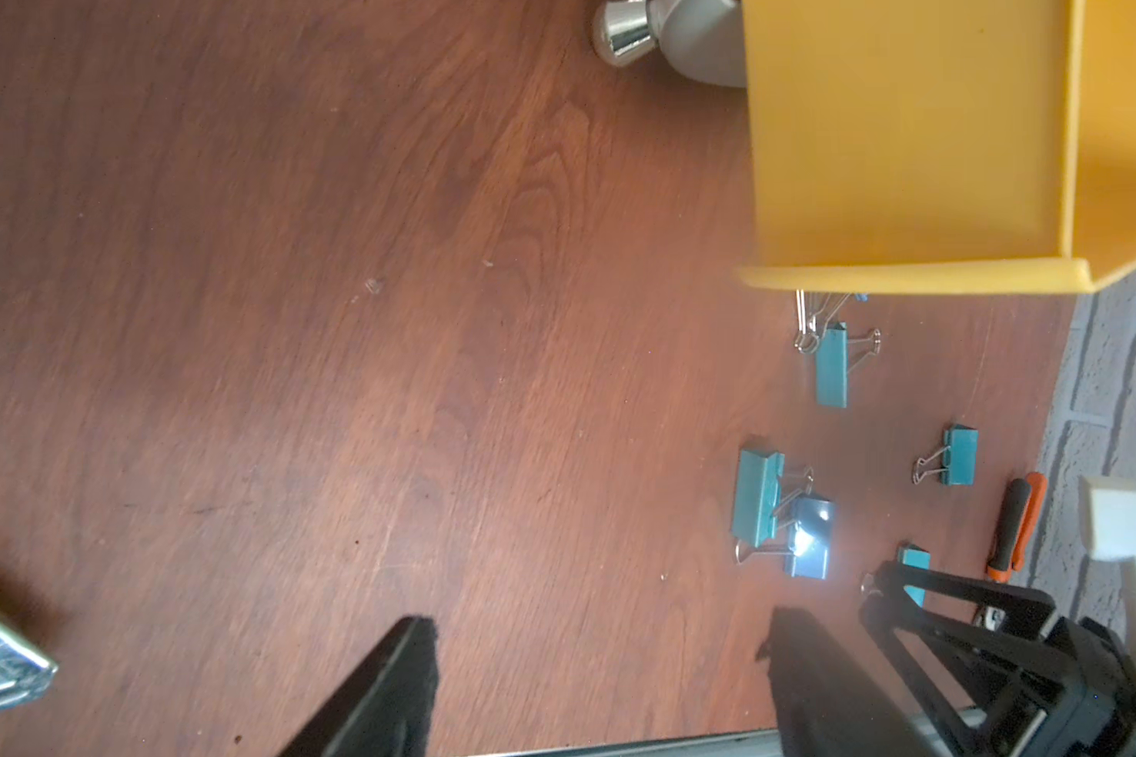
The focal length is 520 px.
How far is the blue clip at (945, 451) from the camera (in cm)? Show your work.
Actual span ~ 5.0 cm
Edge pixels: (943, 483), (947, 428)
Span in the image = sqrt((947 - 943)**2 + (483 - 428)**2) = 55 px
Depth = focal length * actual span / span in the image = 520 * 5.0 / 55 = 47.3 cm
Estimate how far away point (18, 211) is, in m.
0.135
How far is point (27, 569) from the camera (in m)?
0.143
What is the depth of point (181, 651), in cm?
16.6
